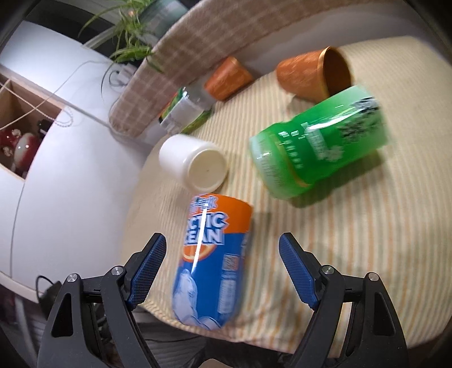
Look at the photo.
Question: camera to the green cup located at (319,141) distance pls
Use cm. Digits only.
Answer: 10.4

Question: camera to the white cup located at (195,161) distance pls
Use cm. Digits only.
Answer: 19.5

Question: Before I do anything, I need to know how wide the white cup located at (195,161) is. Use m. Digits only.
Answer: 0.061

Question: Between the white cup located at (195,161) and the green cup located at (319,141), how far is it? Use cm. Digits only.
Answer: 13.4

